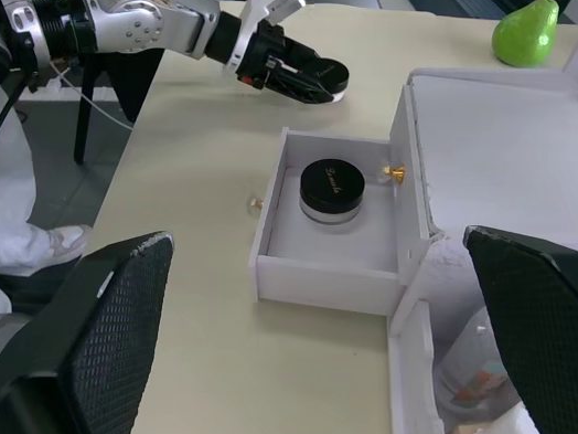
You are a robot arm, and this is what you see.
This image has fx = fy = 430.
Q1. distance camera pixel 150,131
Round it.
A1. 43 centimeters

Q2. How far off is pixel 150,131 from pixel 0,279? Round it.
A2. 85 centimeters

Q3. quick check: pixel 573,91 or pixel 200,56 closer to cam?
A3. pixel 573,91

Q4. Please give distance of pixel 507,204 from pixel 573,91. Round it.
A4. 14 centimeters

